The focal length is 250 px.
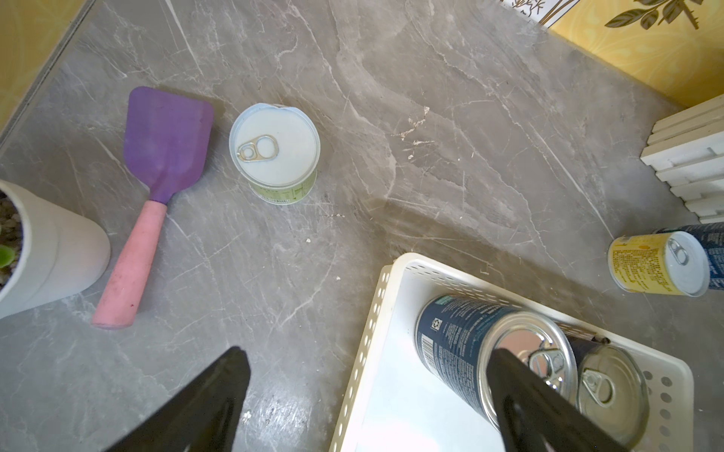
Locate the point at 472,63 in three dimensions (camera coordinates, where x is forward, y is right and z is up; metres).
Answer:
(0.368, 0.158, 0.212)

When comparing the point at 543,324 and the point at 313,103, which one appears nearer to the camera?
the point at 543,324

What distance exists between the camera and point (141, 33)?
26.8 cm

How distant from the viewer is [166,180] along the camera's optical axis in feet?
0.807

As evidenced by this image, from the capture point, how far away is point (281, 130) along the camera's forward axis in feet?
0.742

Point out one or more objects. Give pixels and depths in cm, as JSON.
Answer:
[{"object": "green-labelled short can", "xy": [274, 153], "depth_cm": 22.1}]

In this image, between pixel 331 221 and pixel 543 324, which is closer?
pixel 543 324

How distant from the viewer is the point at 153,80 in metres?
0.264

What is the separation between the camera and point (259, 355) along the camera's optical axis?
247mm

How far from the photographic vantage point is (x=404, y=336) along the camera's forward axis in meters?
0.279

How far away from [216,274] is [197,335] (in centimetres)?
5.4

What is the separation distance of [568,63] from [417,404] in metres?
0.531

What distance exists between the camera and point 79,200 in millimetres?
233

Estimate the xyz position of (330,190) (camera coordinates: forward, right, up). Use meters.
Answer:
(0.290, -0.038, 0.031)

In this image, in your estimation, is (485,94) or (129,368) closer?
(129,368)

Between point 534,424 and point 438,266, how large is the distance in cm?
14.6

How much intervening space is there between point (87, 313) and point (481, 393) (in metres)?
0.331

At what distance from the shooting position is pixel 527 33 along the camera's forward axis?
1.329ft
